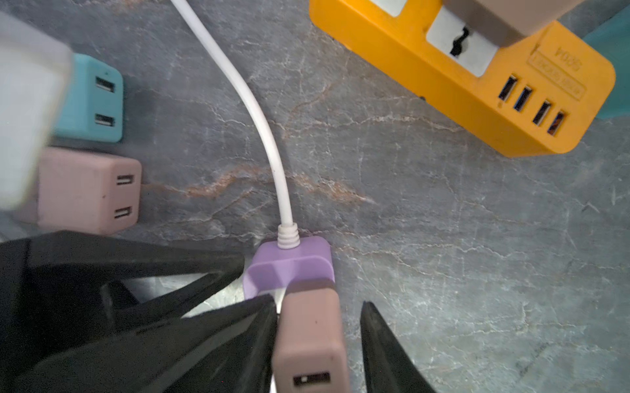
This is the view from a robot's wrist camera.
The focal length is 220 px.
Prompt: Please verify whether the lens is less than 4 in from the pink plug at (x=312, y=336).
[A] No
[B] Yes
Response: [B] Yes

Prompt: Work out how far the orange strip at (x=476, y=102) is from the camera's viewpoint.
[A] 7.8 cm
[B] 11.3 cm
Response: [B] 11.3 cm

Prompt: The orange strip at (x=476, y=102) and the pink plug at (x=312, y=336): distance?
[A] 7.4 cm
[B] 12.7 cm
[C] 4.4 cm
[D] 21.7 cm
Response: [B] 12.7 cm

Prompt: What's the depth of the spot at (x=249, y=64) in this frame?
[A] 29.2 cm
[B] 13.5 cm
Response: [B] 13.5 cm

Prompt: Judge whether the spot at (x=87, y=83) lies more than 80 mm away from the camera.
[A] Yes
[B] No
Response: [A] Yes

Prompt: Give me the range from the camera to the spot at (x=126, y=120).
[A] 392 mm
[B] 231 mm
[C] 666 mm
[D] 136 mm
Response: [D] 136 mm

